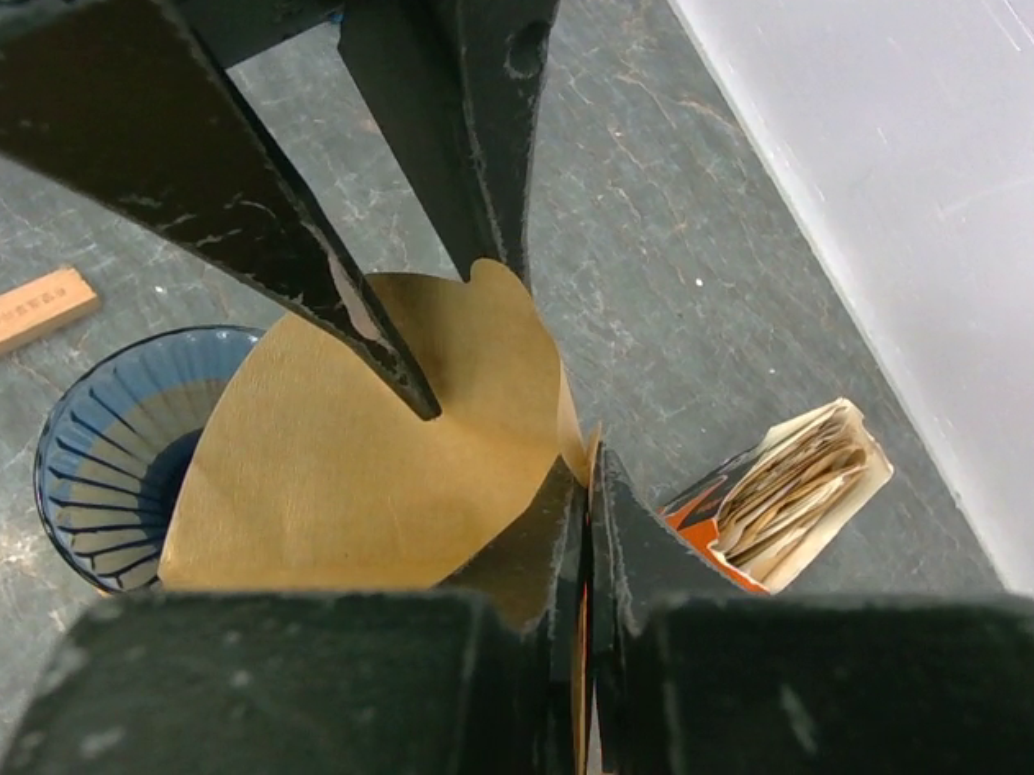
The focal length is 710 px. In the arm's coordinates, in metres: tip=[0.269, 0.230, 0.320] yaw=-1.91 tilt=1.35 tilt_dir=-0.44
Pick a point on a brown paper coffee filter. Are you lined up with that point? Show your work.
Brown paper coffee filter: at (341, 495)
Going straight down, the gripper lands at: (374, 626)
Error right in the image ~ -0.047 m
Error up in the image ~ -0.005 m (measured parallel to the ground, though from here the point appears above the landing spot)
Image right, in the arm's axes = (cos(yaw), sin(yaw)) = (cos(-1.91), sin(-1.91)) = (-0.333, -0.943)
Image up, in the arm's axes = (-sin(yaw), cos(yaw)) = (0.943, -0.333)
Move = error right * image right + error up * image up = -0.047 * (-0.333, -0.943) + (-0.005) * (0.943, -0.333) = (0.011, 0.046) m
Goal = tip + move = (0.269, 0.230) + (0.011, 0.046) = (0.280, 0.276) m
Length of the move = sqrt(0.011**2 + 0.046**2) = 0.047 m
Lined up (within 0.02 m)? 0.047 >= 0.02, so no
